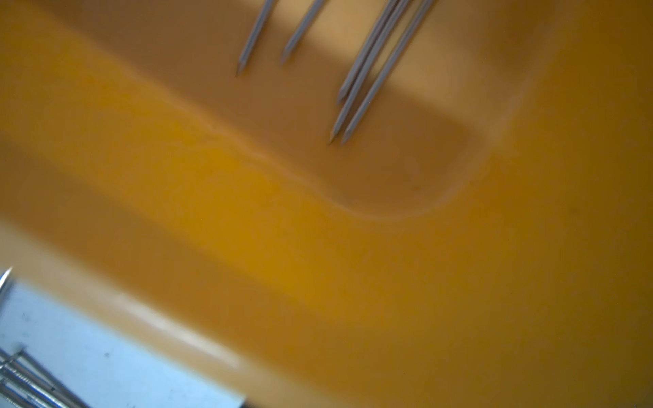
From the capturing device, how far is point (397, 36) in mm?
70

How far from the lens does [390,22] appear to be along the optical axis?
0.221 ft

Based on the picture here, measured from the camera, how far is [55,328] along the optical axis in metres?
0.085

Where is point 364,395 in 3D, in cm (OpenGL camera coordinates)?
(0.5, -2.6, -3.3)

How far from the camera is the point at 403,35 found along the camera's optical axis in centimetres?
7.0

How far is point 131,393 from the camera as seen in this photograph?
0.294 ft

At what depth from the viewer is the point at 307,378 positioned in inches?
1.28

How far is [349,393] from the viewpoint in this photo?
33 millimetres

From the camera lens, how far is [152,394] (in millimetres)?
90

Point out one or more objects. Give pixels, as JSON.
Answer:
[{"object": "storage box", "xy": [353, 265]}]
